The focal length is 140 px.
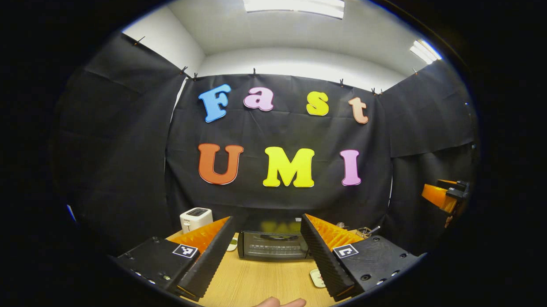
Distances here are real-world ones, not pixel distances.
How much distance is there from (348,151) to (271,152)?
537 mm

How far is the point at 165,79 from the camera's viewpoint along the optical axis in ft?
2.199

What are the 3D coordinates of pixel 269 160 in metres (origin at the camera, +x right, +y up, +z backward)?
(-0.026, -0.053, -0.894)

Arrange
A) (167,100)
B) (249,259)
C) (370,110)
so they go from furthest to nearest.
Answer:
(370,110) → (167,100) → (249,259)

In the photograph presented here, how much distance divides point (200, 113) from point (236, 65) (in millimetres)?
791

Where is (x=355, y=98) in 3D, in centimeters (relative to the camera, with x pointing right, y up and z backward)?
(66.8, 51.7, -93.3)

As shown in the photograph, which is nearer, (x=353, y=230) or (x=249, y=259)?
(x=249, y=259)

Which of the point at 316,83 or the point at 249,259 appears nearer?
the point at 249,259

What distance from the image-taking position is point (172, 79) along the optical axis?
743 millimetres

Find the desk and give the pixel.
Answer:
(263,282)

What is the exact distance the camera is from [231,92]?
3.177 ft

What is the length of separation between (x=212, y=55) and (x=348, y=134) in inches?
72.82

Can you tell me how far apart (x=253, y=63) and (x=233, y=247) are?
1.738 metres

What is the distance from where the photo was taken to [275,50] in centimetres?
133.3

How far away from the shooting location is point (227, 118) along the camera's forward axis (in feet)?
3.033

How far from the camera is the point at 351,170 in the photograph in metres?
0.868

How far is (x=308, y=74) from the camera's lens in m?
1.122

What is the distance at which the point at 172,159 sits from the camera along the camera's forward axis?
30.18 inches
